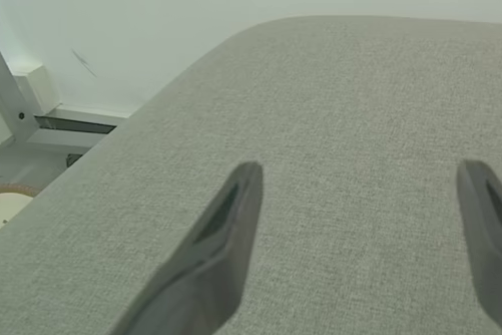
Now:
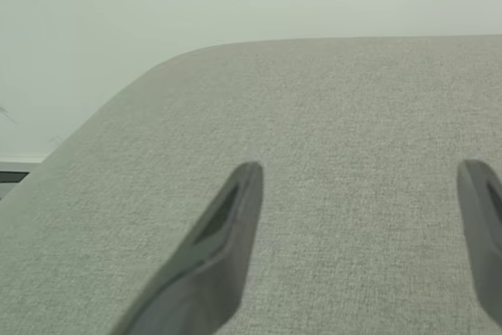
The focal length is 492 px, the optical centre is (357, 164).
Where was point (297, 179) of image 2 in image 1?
[395, 158]
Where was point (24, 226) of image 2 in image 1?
[119, 175]
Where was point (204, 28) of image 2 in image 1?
out of view
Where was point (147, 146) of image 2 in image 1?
[240, 110]
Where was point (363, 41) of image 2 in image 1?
[457, 24]
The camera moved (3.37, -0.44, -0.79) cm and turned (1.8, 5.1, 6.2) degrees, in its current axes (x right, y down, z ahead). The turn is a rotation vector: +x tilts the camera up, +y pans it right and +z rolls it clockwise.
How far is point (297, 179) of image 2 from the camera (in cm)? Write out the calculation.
Match in image 1: (395, 158)
Lens distortion: small
Corrected for the turn = (395, 158) rotated by (-1.8, -5.1, -6.2) degrees = (351, 172)
Disparity in x = 351 - 297 = 54 px
Pixels from centre = 351 - 357 = -6 px
Depth = (focal length * move right - pixels from centre * move ahead) / disparity = (492 * 3.37 - (-6) * (-0.79)) / 54 = (1658.04 - 4.74) / 54 = 1653.3 / 54 = 30.6 cm
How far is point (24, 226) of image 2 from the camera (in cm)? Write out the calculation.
Match in image 1: (119, 175)
Lens distortion: too large to triangulate
Depth ≈ 31.5 cm
